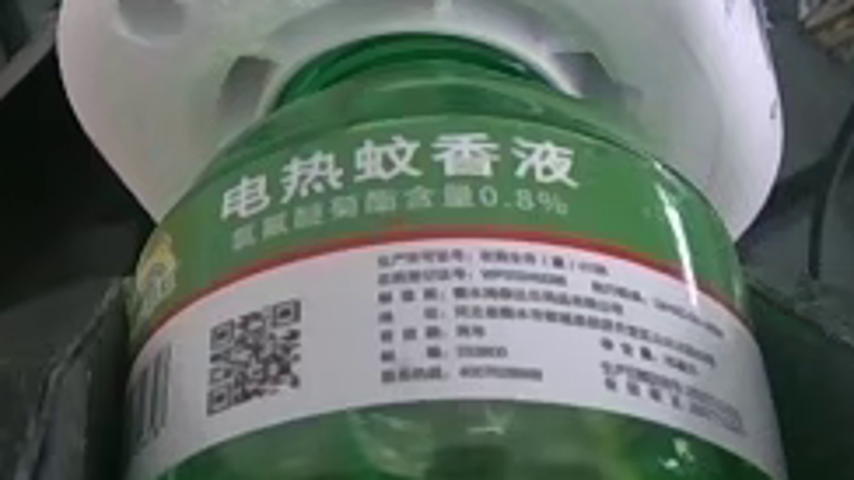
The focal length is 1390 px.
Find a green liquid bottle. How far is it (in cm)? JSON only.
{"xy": [453, 429], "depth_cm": 7.1}
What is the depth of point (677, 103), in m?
0.107
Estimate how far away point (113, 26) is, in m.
0.105
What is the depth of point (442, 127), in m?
0.087
